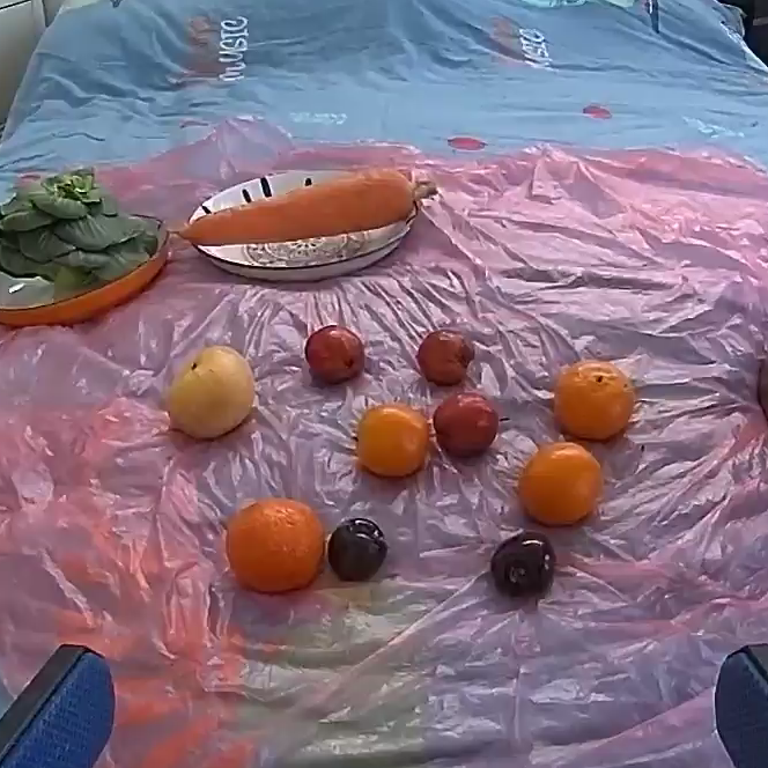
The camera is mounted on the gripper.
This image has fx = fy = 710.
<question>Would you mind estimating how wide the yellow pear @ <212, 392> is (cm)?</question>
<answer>About 5.0cm across.</answer>
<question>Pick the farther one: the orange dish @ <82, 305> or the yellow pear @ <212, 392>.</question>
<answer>The orange dish is farther.</answer>
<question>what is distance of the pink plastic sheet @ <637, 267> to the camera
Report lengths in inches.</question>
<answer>Estimated at 19.7in.</answer>
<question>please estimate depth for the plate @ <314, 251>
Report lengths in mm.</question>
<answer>The plate @ <314, 251> sits about 540mm away.</answer>
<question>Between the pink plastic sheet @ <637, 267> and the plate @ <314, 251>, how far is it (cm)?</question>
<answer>About 24.9cm apart.</answer>
